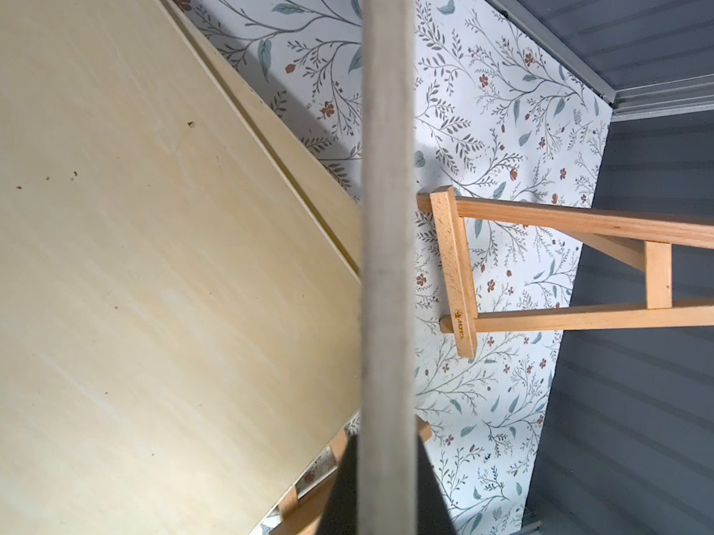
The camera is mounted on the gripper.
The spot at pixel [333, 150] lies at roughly thirty-seven centimetres from the camera.
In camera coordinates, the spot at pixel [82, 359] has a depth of twenty-six centimetres.
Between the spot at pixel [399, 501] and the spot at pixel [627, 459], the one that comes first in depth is the spot at pixel [399, 501].
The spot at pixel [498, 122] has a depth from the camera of forty-seven centimetres.
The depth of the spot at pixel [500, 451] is fifty-nine centimetres.
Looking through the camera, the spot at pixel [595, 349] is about sixty-three centimetres away.
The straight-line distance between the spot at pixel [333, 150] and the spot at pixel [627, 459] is sixty-two centimetres.
